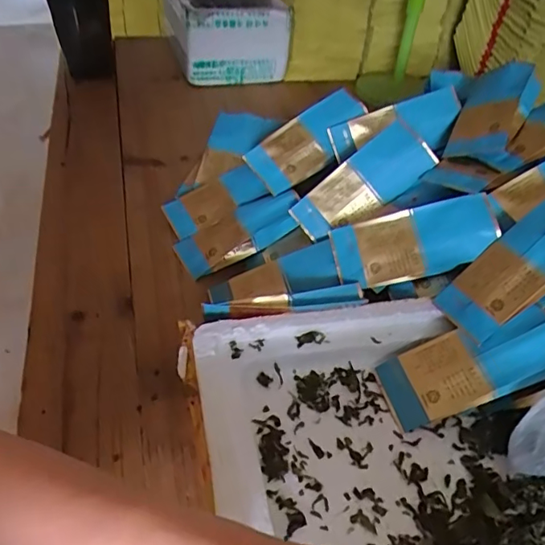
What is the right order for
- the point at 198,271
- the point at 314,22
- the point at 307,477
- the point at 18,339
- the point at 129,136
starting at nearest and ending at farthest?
1. the point at 307,477
2. the point at 198,271
3. the point at 129,136
4. the point at 314,22
5. the point at 18,339

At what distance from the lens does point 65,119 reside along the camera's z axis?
81.3 cm

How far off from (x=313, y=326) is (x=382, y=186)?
0.16 meters

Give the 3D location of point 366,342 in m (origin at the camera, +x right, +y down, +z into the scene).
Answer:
(0.071, 0.054, 0.402)

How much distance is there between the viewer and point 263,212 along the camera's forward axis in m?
0.51

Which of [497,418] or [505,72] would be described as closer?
[497,418]

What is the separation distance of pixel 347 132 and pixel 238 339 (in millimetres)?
264

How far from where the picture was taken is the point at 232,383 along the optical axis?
37.1cm

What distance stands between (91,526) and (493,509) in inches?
9.19

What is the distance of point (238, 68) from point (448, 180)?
487 millimetres

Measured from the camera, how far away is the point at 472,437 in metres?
0.37

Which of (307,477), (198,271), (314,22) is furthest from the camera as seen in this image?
(314,22)

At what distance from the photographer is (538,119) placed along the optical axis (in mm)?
481

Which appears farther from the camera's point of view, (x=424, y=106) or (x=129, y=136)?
(x=129, y=136)

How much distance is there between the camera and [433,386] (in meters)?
0.37

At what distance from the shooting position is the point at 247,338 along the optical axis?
1.261 ft

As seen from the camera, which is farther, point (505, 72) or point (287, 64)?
point (287, 64)

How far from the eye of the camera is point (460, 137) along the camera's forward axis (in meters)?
0.48

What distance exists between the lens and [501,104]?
0.48 meters

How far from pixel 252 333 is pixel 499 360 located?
0.17 meters

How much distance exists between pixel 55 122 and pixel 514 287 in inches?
28.08

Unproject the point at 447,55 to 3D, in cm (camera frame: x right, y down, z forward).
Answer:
(30.7, -38.1, 92.6)

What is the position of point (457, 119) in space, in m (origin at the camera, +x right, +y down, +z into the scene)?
(0.178, -0.147, 0.506)
